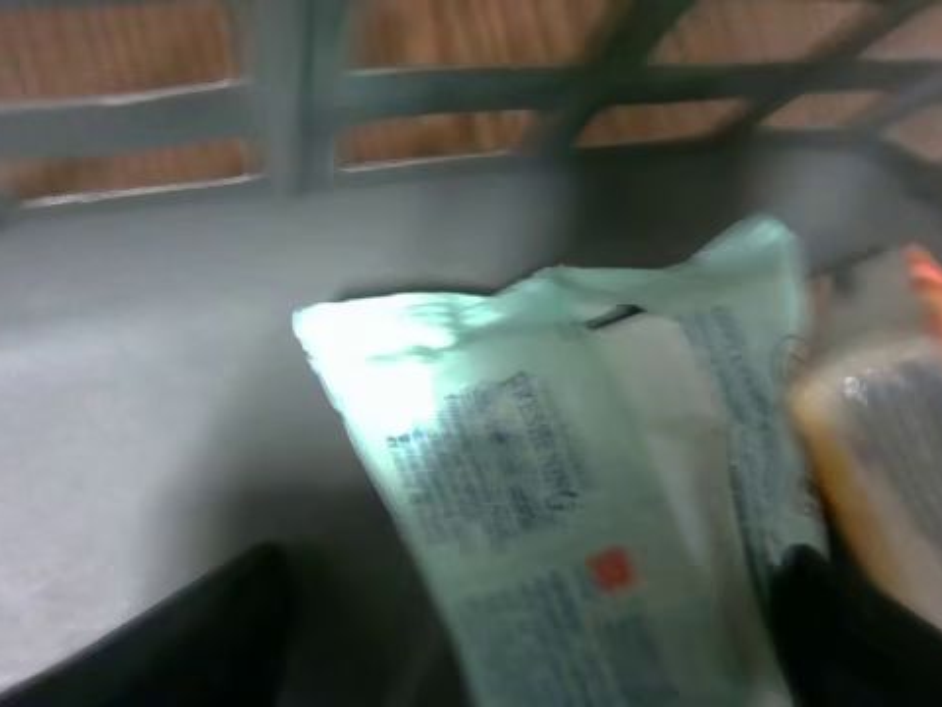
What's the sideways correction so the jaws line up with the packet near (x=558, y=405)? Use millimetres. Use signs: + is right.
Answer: 5
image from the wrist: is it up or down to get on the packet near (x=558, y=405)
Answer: up
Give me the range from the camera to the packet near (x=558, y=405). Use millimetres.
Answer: 90
